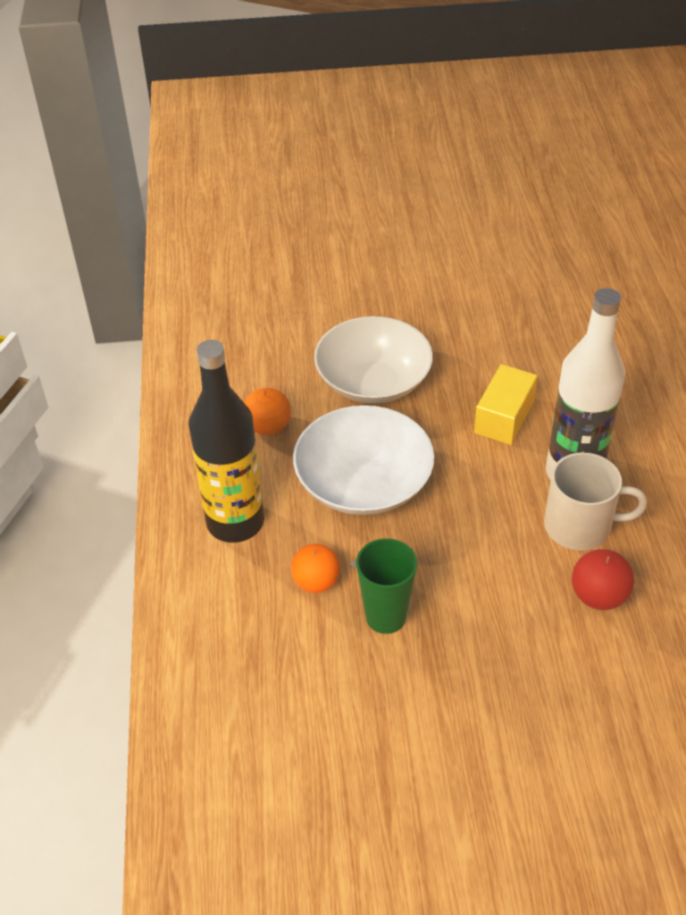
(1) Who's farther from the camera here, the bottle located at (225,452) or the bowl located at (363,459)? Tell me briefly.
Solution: The bowl, it's more distant.
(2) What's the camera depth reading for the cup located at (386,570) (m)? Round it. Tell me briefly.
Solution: The cup located at (386,570) sits about 1.4 meters away.
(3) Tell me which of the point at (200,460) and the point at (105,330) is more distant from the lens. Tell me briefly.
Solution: It's the point at (105,330).
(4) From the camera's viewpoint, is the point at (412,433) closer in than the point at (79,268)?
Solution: Yep
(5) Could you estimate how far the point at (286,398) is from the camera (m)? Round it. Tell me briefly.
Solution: The depth is 1.6 meters.
